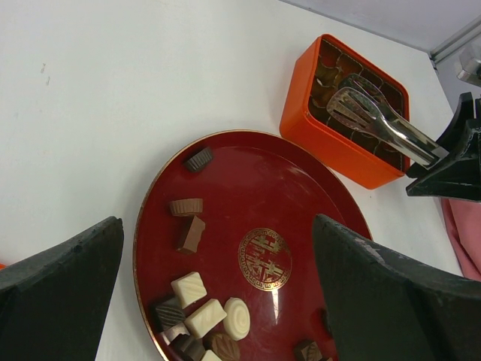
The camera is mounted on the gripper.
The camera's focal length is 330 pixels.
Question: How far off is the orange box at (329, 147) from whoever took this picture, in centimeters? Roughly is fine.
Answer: It's 44 cm away.

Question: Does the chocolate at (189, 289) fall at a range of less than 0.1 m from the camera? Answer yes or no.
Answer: No.

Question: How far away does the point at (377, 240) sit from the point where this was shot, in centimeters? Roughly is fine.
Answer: Its depth is about 46 cm.

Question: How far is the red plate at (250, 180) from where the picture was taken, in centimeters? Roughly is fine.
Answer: It's 40 cm away.

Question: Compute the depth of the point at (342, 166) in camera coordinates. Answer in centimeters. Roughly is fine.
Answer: Its depth is about 47 cm.

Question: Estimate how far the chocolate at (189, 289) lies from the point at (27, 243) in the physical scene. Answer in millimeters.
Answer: About 146 mm.

